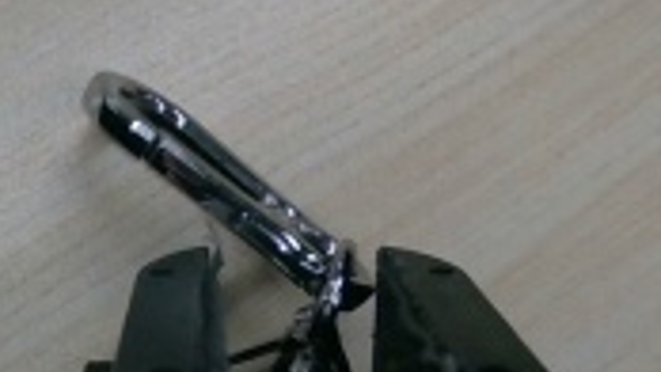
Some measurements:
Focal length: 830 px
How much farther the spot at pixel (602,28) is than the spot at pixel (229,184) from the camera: 2 in.
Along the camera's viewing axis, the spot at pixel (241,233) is 4 in out.
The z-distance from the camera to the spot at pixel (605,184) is 6 in.
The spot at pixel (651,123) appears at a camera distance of 6 in.
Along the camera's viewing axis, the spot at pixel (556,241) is 5 in out.
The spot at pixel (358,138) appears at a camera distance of 5 in.
